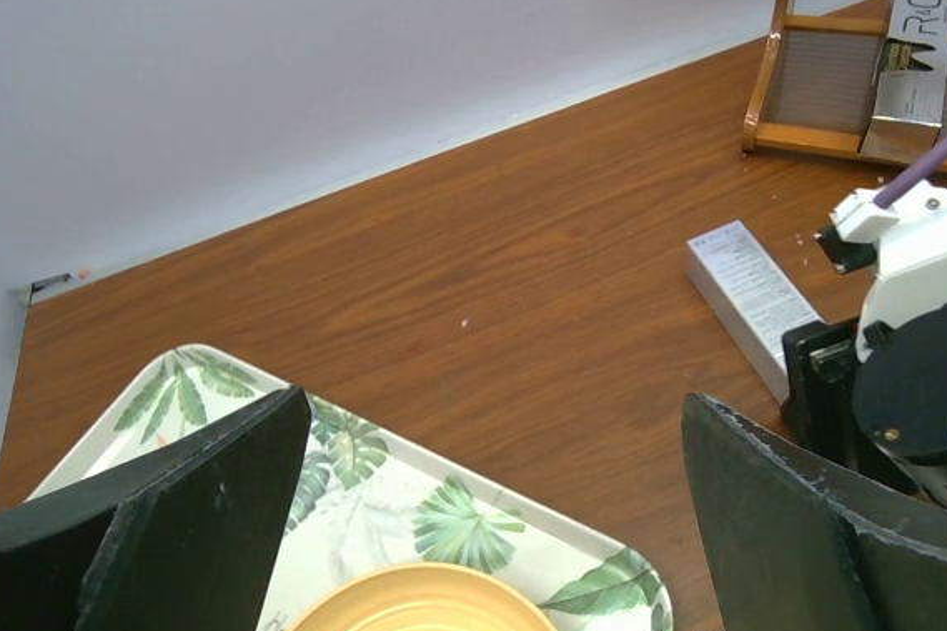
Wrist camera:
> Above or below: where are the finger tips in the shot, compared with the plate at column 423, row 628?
above
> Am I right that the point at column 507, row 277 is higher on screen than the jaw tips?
yes
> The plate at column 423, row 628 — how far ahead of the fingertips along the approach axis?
1.1 in
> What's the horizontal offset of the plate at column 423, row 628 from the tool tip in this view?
2.0 in left
